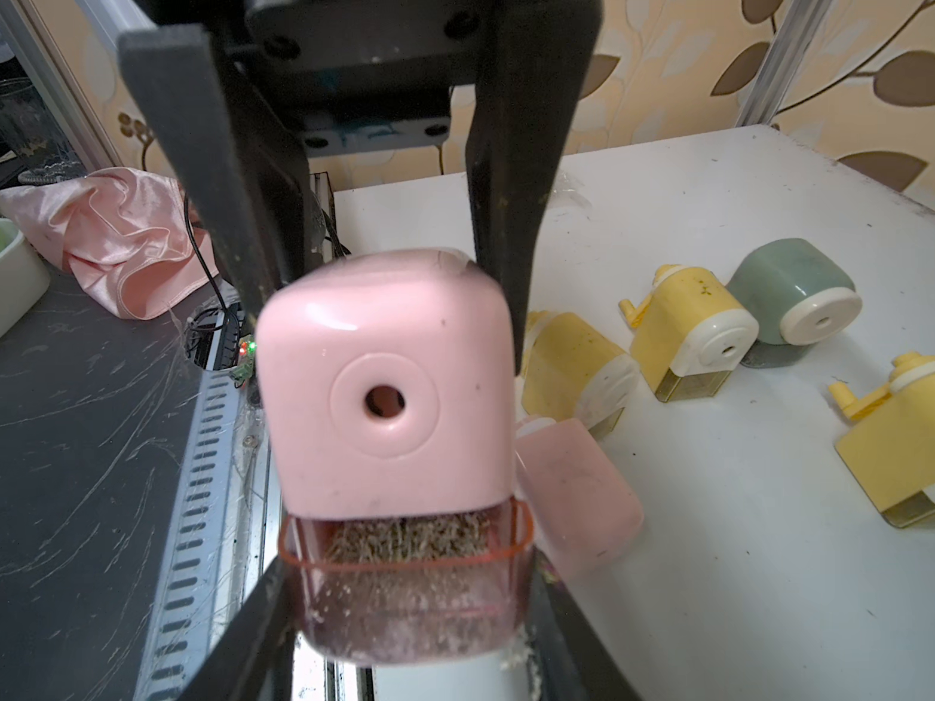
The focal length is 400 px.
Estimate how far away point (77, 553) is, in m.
0.28
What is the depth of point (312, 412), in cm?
8.0
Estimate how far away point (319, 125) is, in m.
0.11
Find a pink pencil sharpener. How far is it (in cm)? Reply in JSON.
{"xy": [385, 360], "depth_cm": 7.7}
